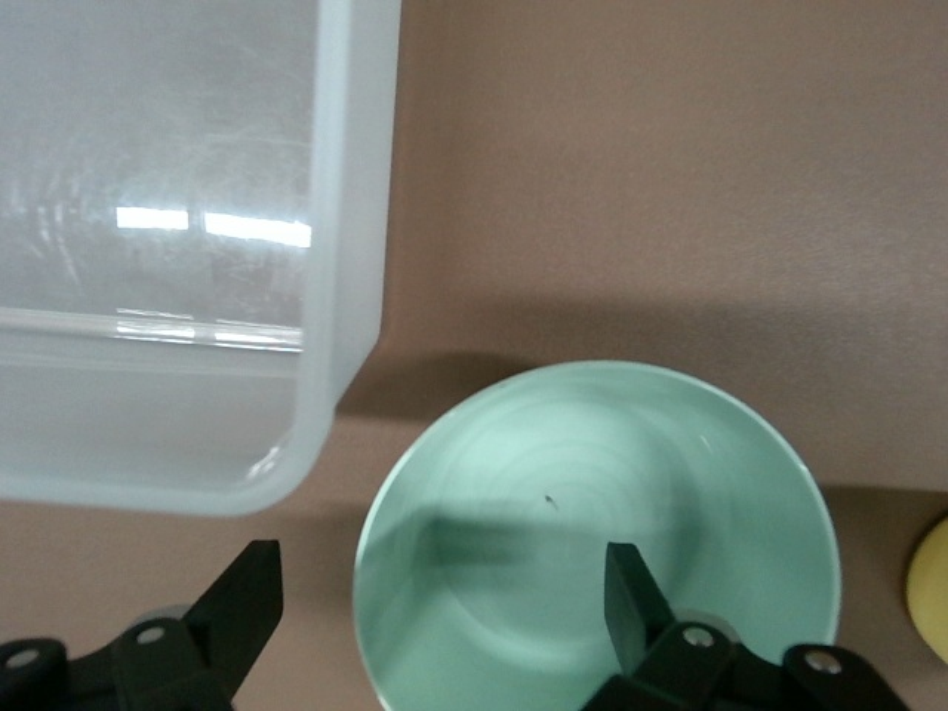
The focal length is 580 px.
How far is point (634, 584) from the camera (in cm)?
12.7
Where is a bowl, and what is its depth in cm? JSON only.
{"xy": [593, 535], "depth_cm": 18.1}
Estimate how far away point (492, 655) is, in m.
0.177
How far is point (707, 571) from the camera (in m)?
0.174
